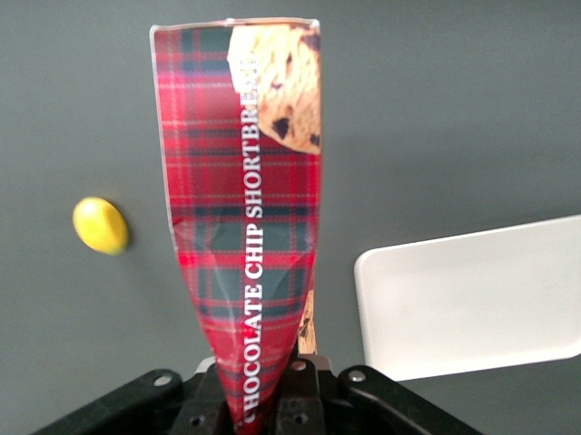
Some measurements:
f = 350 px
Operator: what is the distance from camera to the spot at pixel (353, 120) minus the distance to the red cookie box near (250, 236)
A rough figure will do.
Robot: about 39 cm
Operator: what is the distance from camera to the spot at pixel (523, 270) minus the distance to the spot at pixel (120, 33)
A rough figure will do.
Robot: about 11 cm
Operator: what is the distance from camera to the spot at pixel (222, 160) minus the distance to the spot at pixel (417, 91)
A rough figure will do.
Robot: about -38 cm
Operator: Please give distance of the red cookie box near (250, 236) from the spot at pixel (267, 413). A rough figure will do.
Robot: about 5 cm
